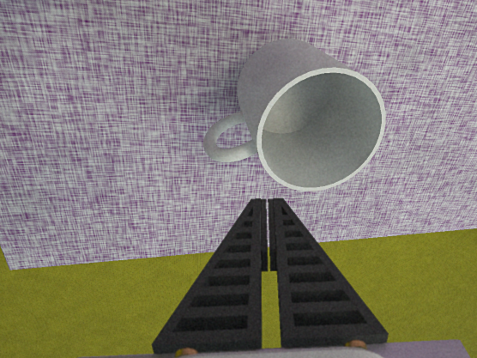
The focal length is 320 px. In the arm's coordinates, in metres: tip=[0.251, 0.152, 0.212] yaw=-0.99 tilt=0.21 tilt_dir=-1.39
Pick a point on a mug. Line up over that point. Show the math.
Mug: at (304, 118)
Going straight down, the gripper lands at: (225, 83)
Error right in the image ~ 0.072 m
Error up in the image ~ -0.040 m
Image right, in the arm's axes = (cos(yaw), sin(yaw)) = (cos(-0.99), sin(-0.99)) = (0.549, -0.836)
Image up, in the arm's axes = (-sin(yaw), cos(yaw)) = (0.836, 0.549)
Move = error right * image right + error up * image up = 0.072 * (0.549, -0.836) + (-0.040) * (0.836, 0.549) = (0.006, -0.082) m
Goal = tip + move = (0.251, 0.152) + (0.006, -0.082) = (0.257, 0.070) m
Distance to move = sqrt(0.006**2 + (-0.082)**2) = 0.082 m
Lined up to begin with (within 0.02 m)? 0.082 >= 0.02, so no
